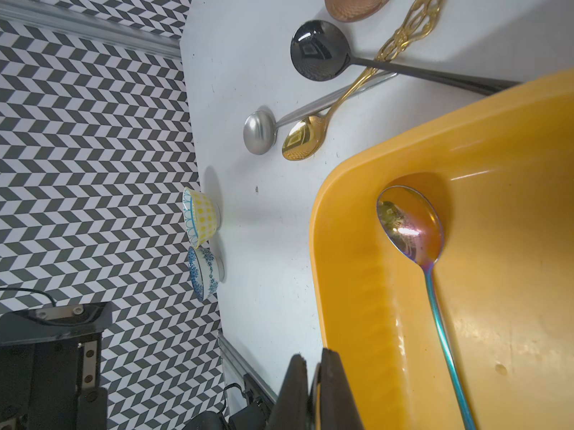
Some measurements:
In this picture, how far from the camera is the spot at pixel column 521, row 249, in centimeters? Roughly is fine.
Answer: about 12cm
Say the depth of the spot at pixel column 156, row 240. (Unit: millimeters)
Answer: about 597mm
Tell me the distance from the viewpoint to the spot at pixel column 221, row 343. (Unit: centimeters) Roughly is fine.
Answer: about 62cm
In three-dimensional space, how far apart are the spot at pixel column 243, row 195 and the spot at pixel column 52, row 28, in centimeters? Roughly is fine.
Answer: about 54cm
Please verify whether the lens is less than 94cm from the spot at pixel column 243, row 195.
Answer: yep
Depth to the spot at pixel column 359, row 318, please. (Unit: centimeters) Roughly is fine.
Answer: about 18cm
